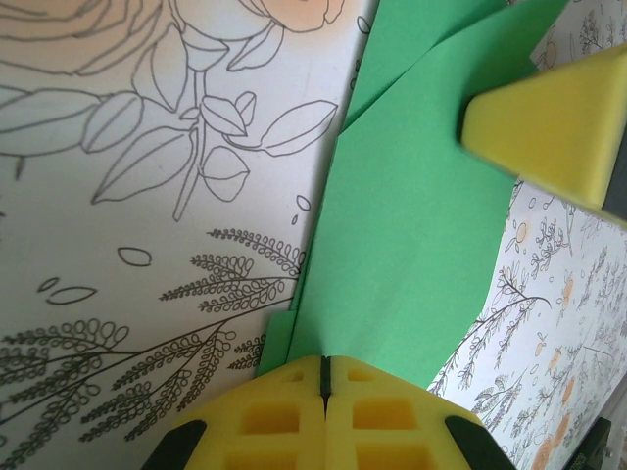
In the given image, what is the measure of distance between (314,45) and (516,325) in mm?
164

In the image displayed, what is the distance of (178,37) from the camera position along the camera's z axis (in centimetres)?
5.9

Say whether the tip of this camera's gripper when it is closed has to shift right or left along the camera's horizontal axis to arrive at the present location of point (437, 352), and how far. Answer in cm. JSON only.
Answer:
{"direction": "right", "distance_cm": 4.0}

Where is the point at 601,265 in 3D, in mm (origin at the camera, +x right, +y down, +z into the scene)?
(199, 21, 265)

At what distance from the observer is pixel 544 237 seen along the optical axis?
0.590 feet

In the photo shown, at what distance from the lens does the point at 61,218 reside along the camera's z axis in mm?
54

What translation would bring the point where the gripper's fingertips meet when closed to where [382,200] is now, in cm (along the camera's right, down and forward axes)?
(1.4, -4.3, 0.0)

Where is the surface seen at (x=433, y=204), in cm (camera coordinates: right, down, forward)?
(3.3, -0.9, 10.9)

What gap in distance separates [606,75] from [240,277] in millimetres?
89

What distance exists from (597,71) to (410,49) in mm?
41

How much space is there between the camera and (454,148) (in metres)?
0.11

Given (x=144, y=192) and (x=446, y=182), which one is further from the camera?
(x=446, y=182)

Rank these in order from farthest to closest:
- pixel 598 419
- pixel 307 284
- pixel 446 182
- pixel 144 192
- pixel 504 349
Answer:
pixel 598 419
pixel 504 349
pixel 446 182
pixel 307 284
pixel 144 192

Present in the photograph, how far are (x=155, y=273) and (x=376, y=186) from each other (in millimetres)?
53

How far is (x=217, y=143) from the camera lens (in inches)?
2.61

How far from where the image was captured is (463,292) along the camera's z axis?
0.13m

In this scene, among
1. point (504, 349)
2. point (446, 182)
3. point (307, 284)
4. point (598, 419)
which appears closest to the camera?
point (307, 284)

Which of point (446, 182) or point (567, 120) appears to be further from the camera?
point (446, 182)

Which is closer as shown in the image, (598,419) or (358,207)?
(358,207)

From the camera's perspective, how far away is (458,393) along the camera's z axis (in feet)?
0.51

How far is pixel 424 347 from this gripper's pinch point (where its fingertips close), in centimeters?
4.7

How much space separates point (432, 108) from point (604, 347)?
1.159 feet

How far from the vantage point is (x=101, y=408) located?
2.47 inches

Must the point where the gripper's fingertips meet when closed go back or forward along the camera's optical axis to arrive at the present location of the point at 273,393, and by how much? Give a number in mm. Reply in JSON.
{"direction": "back", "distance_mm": 22}

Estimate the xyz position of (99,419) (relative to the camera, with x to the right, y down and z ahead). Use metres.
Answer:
(-0.036, 0.031, 0.063)

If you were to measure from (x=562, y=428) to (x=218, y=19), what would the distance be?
36.4 centimetres

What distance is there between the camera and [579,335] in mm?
267
